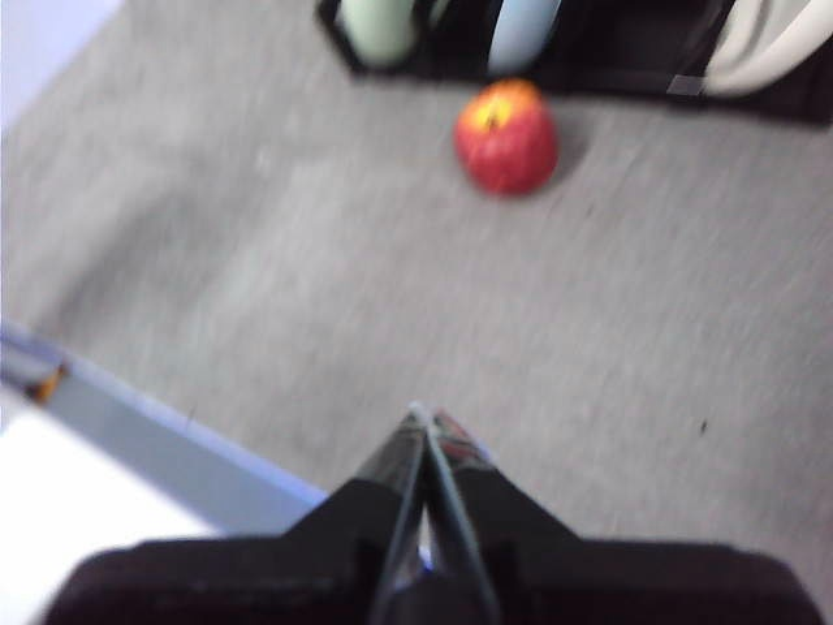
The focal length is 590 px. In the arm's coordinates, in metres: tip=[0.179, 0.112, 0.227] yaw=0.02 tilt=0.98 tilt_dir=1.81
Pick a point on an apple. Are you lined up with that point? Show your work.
Apple: at (504, 130)
Going straight down, the gripper lands at: (549, 579)
Gap right in the image ≈ 0.007 m (measured parallel to the ground, though from here the point appears left of the landing spot)
Gap up in the image ≈ 0.260 m
Image right, in the arm's axes = (cos(yaw), sin(yaw)) = (cos(0.02), sin(0.02)) = (1.000, 0.020)
Image up, in the arm's axes = (-sin(yaw), cos(yaw)) = (-0.020, 1.000)
Move = gap right × image right + gap up × image up = 0.007 × (1.000, 0.020) + 0.260 × (-0.020, 1.000) = (0.002, 0.260) m
New position = tip + move = (0.179, 0.112) + (0.002, 0.260) = (0.181, 0.372) m
Distance to move = √(0.002² + 0.260²) = 0.260 m
Lined up (within 0.02 m)? 0.260 ≥ 0.02, so no
